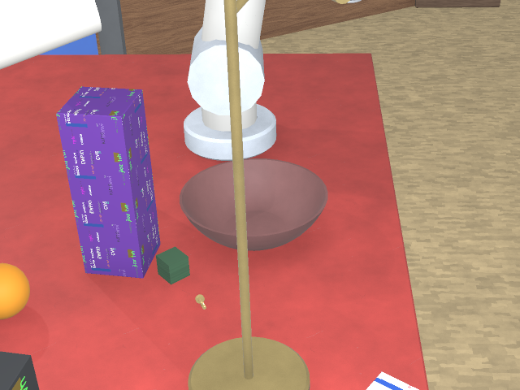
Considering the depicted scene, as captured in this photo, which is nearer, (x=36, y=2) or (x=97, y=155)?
(x=36, y=2)

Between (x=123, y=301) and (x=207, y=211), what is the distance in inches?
6.90

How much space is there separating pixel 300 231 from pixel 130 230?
19.2cm

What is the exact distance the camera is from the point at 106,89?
0.83 meters

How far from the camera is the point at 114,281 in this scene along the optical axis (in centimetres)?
88.1

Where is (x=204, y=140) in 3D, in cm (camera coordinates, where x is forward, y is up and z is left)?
(110.5, 7.7, 8.0)

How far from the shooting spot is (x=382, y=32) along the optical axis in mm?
3450

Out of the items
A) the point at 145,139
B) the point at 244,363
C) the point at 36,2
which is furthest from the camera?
the point at 145,139

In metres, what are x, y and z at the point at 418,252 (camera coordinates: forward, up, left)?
(2.032, -0.151, -0.416)

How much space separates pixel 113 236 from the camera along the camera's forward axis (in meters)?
0.86

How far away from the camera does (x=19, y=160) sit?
3.725 ft

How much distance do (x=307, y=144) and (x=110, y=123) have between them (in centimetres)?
43.1

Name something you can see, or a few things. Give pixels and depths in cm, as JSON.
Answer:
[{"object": "bowl", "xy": [266, 202], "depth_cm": 100.0}, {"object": "box", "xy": [110, 179], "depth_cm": 82.0}]

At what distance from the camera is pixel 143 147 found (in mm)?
851

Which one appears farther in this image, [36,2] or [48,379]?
[48,379]

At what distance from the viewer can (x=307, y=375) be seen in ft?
2.39

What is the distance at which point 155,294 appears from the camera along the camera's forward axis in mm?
859

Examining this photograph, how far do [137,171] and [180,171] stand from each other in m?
0.26
